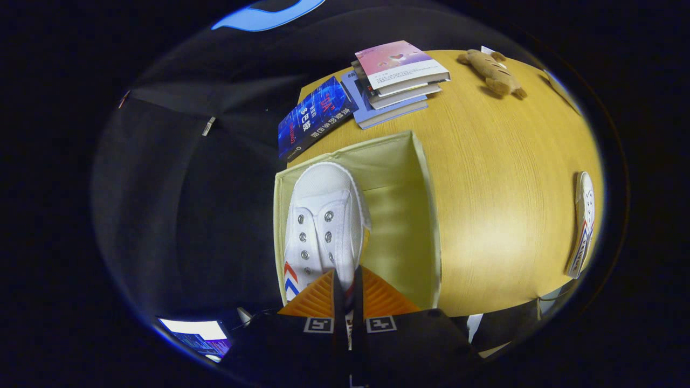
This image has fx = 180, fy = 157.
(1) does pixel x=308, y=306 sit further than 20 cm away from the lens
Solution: No
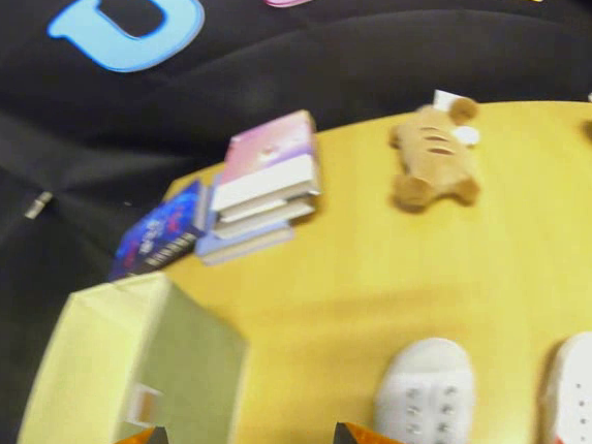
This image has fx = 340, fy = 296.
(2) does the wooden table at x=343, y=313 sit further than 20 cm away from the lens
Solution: Yes
